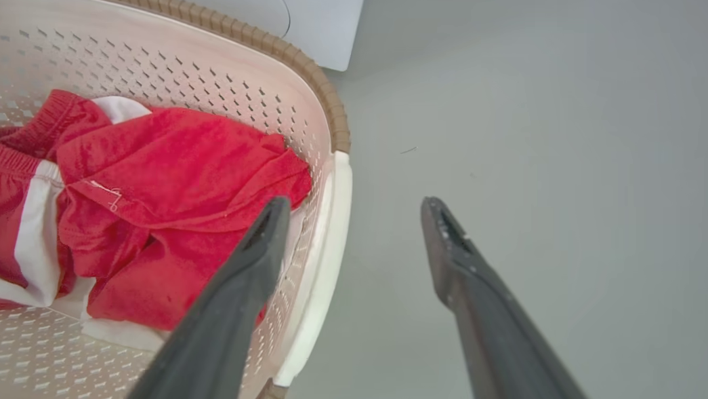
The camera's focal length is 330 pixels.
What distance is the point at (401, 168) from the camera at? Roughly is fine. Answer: 359 mm
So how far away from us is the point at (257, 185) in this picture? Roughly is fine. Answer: 256 mm
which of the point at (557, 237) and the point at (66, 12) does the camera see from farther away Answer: The point at (557, 237)
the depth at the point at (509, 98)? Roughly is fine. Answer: 397 mm
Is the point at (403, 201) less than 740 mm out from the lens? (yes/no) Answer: Yes
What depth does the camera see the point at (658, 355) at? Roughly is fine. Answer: 362 mm
